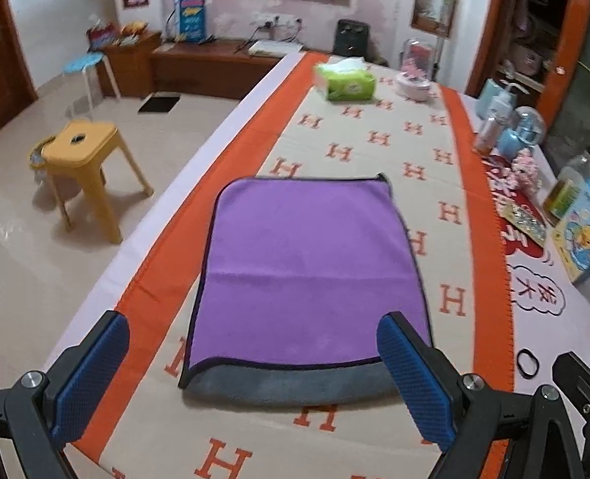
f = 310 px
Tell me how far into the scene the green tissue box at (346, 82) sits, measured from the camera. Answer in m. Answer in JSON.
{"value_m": 0.676}
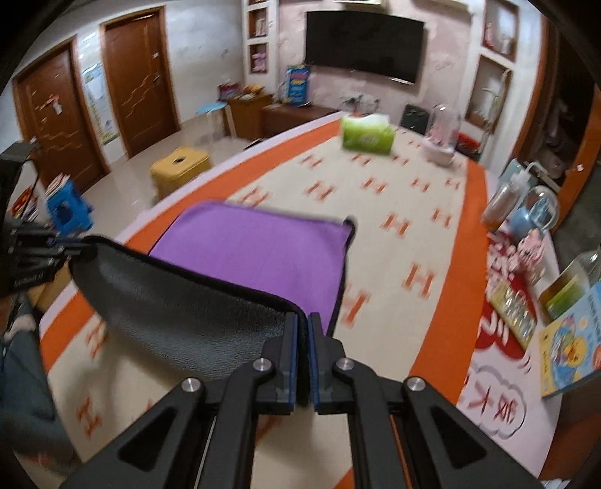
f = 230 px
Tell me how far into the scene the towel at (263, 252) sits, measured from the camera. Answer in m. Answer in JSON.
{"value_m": 0.305}
